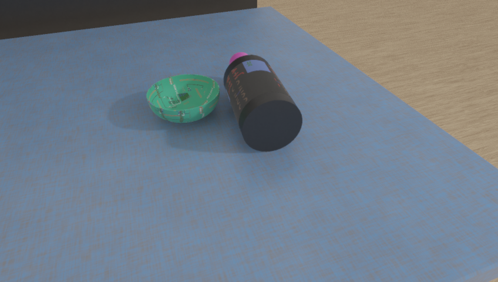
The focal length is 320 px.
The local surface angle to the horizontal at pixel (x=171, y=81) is 83°.
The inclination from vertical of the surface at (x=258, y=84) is 80°.
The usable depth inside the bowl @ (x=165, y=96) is 3.0 cm.
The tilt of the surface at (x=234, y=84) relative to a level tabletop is 54°.
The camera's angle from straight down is 51°.
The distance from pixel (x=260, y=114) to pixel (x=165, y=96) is 15.2 cm.
